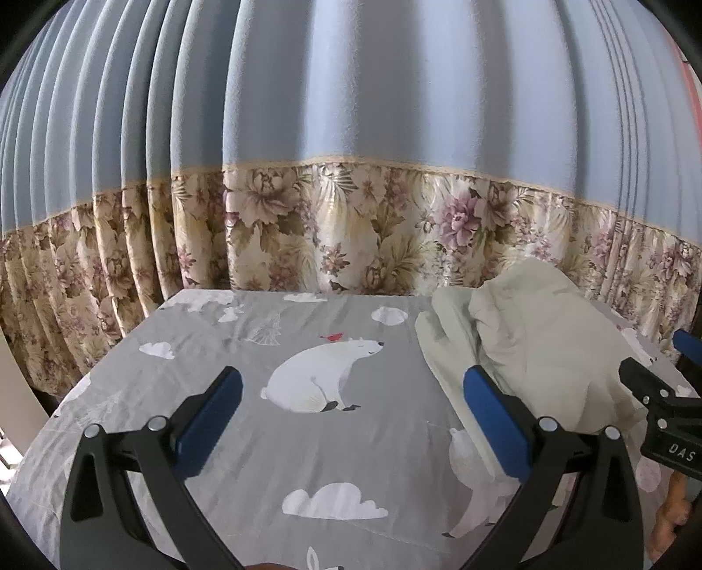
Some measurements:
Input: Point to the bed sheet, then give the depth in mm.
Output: <246, 461>, 189 millimetres
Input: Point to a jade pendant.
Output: There isn't a jade pendant in this view.
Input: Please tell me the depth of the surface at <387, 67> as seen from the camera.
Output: It's about 380 millimetres away.
